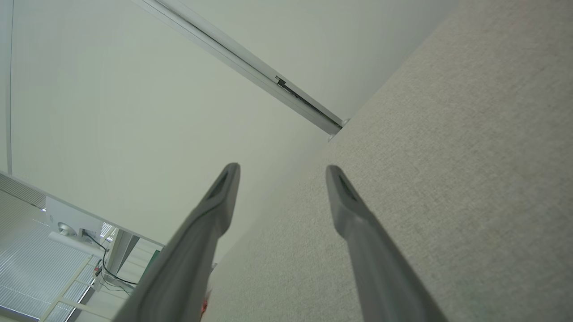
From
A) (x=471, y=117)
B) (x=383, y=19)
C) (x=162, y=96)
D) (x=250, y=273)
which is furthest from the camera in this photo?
(x=162, y=96)

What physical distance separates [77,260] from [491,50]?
3458 mm

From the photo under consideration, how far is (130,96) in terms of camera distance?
27.49 inches

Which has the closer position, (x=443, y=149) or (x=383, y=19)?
(x=443, y=149)

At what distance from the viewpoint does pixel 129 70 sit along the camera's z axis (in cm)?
65.2

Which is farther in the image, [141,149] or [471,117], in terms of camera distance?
[141,149]

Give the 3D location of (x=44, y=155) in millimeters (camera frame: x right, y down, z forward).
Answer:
(-975, -12, 838)

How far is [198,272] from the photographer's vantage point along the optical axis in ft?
0.21

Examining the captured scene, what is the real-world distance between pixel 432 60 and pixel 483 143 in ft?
0.57

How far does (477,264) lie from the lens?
0.14 meters

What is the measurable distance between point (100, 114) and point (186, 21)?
46.1 centimetres

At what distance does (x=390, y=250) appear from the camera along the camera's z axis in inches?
2.49

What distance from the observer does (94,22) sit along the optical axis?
1.912 ft

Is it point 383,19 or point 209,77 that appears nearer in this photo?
point 383,19

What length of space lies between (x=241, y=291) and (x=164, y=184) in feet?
2.18

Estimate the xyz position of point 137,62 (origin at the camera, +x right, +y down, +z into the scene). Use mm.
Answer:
(-441, -288, 640)

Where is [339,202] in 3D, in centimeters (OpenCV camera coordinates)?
(2.1, 1.7, 8.3)

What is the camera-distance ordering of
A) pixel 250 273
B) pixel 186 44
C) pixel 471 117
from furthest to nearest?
pixel 186 44
pixel 250 273
pixel 471 117

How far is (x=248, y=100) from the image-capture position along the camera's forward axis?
68.8 cm

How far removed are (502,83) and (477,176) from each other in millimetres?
94

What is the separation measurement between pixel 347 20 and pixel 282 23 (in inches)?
6.56

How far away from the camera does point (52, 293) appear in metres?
2.07

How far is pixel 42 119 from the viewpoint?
2.470 feet
